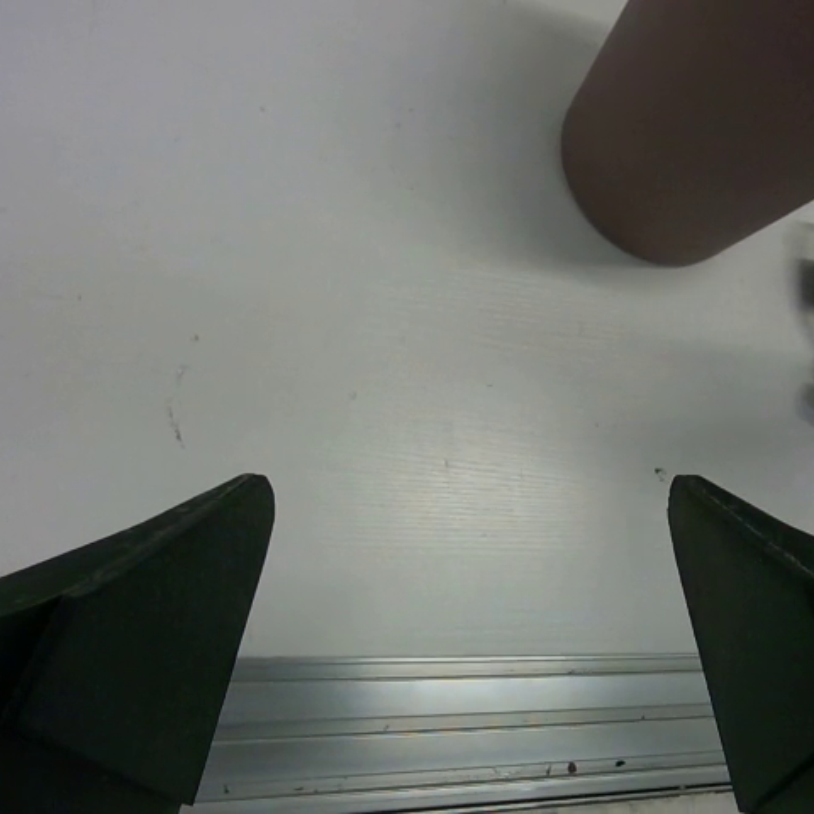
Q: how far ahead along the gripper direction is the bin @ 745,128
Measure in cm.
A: About 22.9 centimetres, forward only.
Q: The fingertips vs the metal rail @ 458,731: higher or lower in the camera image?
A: In the camera image, the fingertips appear higher than the metal rail @ 458,731.
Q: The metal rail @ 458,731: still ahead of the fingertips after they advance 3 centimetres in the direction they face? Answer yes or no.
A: No
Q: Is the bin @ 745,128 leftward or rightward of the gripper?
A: I'd say right.
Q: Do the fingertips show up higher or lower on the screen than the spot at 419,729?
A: The fingertips are higher in the photo.
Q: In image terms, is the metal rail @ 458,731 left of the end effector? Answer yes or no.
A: Yes
